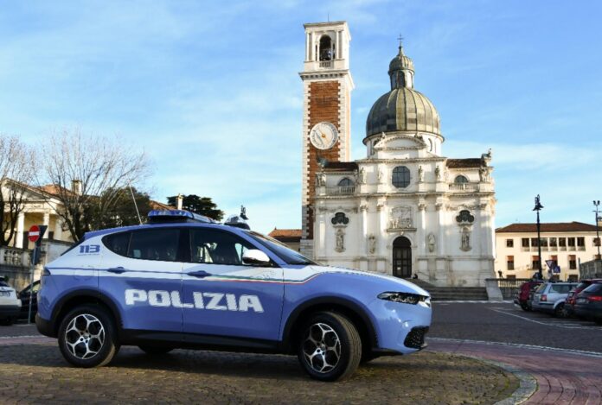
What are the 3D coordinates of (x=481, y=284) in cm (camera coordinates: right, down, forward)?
(1580, 720, 5112)

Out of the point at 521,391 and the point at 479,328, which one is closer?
the point at 521,391

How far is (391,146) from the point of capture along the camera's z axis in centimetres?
5491

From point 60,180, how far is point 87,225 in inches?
139

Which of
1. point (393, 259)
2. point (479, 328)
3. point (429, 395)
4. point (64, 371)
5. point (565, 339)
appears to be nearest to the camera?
point (429, 395)

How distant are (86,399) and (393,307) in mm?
3140

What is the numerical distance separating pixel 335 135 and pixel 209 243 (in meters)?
52.9

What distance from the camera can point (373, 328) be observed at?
6137 mm

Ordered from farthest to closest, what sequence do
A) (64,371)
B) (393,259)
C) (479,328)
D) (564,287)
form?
(393,259) → (564,287) → (479,328) → (64,371)

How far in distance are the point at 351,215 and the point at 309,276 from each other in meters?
49.1

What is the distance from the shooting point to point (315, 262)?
6.95 meters

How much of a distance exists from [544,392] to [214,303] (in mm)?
3596

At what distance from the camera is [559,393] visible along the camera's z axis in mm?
5828

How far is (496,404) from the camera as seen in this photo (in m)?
5.20

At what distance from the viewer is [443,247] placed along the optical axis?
52.5 metres

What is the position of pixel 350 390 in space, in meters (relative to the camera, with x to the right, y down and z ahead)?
(0.49, 1.87, 5.78)

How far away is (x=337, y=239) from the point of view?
55094 mm

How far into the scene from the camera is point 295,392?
5684 mm

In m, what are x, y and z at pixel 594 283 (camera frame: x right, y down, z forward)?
(9.27, 2.57, 18.41)

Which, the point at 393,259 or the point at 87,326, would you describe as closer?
the point at 87,326

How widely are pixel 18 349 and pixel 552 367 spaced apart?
7.67 m

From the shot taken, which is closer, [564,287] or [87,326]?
[87,326]

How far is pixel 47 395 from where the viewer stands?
5.46 m
